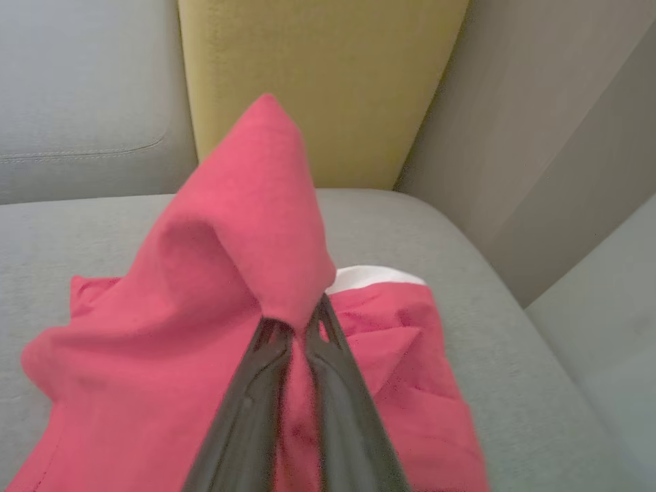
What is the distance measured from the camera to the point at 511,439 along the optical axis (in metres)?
0.225

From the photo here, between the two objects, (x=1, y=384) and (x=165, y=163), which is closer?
(x=1, y=384)

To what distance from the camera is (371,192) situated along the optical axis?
0.446 m

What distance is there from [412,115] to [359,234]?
0.667 feet

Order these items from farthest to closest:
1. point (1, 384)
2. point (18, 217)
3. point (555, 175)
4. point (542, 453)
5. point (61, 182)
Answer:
1. point (61, 182)
2. point (555, 175)
3. point (18, 217)
4. point (542, 453)
5. point (1, 384)

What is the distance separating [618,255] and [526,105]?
0.244m

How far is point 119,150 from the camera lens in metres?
0.440

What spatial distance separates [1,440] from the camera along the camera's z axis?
0.511 feet

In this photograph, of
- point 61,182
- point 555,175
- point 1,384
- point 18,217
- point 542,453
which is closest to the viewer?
point 1,384

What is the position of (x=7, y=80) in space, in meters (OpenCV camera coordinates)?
(-0.465, -0.243, 0.450)

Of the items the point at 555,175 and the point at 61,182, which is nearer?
the point at 555,175

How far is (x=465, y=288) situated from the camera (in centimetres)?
33.4

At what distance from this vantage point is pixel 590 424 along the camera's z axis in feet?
0.811

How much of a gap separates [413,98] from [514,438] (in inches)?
14.97

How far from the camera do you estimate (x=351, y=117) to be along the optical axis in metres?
0.433

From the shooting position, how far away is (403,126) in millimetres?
471

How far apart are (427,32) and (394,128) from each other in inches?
4.35

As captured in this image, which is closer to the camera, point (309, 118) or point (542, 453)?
point (542, 453)

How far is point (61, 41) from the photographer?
1.870 ft

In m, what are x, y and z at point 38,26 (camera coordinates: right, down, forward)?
(-0.550, -0.423, 0.601)

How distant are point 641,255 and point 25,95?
832 millimetres

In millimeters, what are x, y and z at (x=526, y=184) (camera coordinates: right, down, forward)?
(203, -63, 370)

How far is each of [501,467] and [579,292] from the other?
376 millimetres
